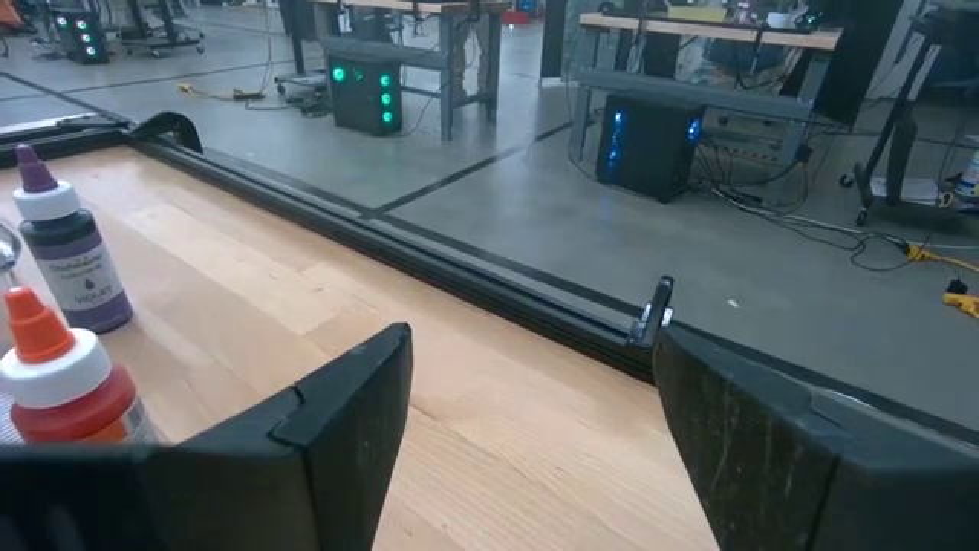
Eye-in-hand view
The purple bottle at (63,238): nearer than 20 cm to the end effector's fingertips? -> No.
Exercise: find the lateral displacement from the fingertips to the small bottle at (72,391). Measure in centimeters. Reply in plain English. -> Should be 15.5 cm to the left.
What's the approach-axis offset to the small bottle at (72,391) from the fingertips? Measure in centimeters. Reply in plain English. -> Estimated 4.8 cm.
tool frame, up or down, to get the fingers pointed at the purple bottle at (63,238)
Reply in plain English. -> Move down.
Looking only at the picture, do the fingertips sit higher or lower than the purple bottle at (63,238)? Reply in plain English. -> The fingertips are lower in the picture.
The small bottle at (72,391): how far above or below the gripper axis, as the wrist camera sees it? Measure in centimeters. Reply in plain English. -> Approximately 4.2 cm down.
